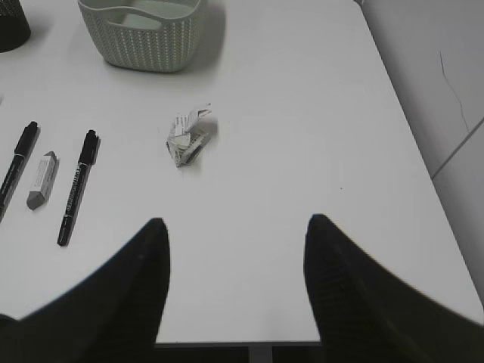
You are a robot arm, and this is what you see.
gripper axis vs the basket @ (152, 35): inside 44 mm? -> No.
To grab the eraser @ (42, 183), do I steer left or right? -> Left, that's it.
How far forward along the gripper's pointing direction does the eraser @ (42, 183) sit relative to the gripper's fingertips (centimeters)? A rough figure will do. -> 24 cm.
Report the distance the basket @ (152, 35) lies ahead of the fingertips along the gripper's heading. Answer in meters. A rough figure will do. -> About 0.38 m along the axis.
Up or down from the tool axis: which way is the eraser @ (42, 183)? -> It's down.
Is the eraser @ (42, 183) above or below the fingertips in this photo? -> In the photo, the eraser @ (42, 183) is above the fingertips.
